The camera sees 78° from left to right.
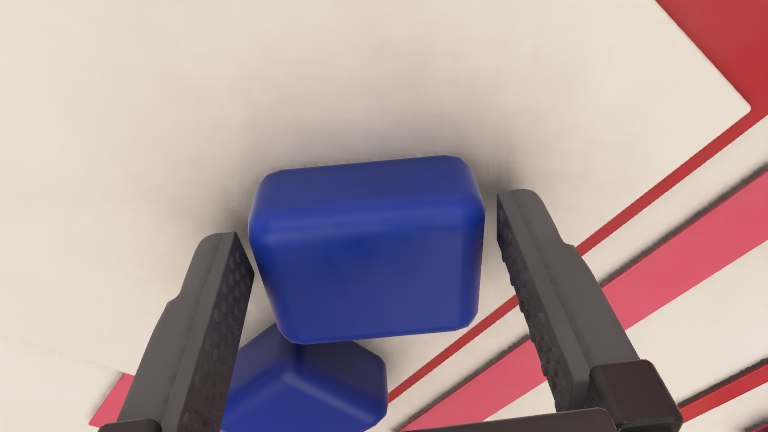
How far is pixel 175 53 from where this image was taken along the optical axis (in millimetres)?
107

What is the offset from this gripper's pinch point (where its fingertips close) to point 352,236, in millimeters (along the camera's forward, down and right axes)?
(-17, 0, -4)

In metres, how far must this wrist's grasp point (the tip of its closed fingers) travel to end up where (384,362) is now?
0.074

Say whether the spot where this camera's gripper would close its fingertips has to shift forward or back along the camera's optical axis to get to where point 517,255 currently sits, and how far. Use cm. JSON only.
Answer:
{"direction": "back", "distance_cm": 2.1}

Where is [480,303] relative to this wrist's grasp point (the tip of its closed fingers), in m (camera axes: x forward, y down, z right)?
(0.036, 0.025, 0.037)

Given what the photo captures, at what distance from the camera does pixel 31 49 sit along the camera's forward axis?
105 millimetres

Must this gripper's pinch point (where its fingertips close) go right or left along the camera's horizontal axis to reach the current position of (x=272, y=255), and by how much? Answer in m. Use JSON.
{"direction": "left", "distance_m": 0.023}

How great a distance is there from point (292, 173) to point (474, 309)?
2.48 inches

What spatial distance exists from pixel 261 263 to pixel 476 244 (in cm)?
5.4

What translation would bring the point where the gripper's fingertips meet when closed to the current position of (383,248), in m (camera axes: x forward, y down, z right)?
(-0.015, 0.003, 0.004)

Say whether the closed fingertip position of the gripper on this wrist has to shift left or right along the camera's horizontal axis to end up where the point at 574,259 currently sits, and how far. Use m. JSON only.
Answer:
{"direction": "right", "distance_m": 0.044}

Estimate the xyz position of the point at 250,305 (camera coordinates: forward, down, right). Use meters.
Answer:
(0.160, 0.030, -0.045)

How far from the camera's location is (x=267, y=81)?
0.369 feet

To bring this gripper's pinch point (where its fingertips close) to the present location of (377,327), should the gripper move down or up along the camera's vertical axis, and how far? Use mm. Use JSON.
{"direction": "down", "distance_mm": 26}

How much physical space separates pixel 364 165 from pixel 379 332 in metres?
0.047

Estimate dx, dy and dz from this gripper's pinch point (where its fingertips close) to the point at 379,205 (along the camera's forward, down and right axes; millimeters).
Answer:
(-17, -8, 3)

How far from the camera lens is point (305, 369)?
0.492 ft

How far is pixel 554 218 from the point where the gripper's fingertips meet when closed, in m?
0.057

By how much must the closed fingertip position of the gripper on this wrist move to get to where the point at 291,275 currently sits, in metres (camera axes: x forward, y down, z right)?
(-0.011, 0.010, -0.019)

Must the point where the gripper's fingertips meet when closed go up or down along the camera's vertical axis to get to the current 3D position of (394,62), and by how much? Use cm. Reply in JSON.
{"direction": "up", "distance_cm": 4.1}
